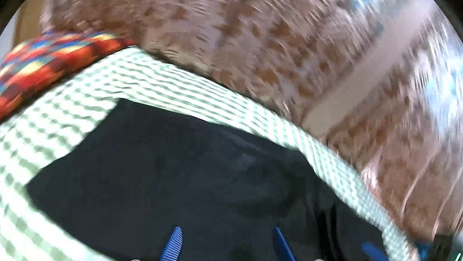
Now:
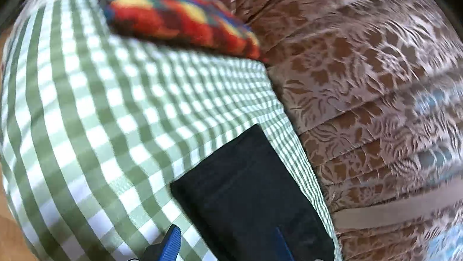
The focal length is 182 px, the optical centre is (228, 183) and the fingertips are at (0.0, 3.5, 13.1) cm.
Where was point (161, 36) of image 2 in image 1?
[13, 107]
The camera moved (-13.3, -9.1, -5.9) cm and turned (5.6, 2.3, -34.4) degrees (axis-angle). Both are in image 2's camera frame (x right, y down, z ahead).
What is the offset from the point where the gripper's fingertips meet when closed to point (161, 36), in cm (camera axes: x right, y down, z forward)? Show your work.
In image 1: (13, 107)
Lens distortion: too large to triangulate
Depth: about 17.1 cm
Right of the camera: about -8.9 cm
Down from the camera: about -19.5 cm
Offset = (right, down, depth) - fingertips = (-8.9, -19.5, 17.1) - (0.0, 3.5, 13.1) = (-8.9, -23.0, 4.0) cm
Is that point where the fingertips would close? no
